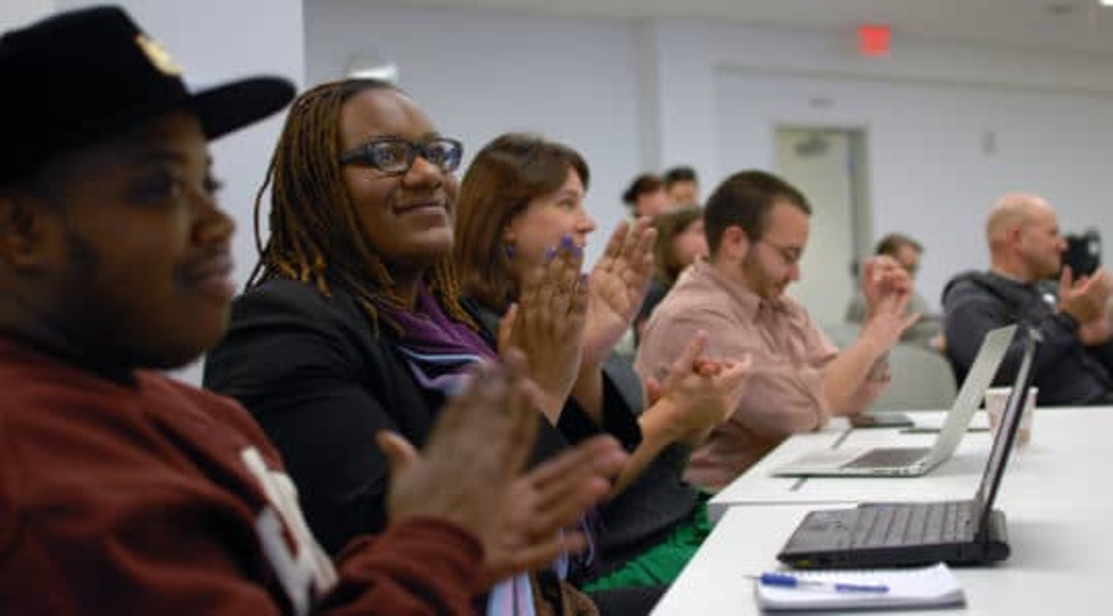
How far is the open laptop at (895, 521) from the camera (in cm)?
133.4
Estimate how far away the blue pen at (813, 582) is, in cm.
117.1
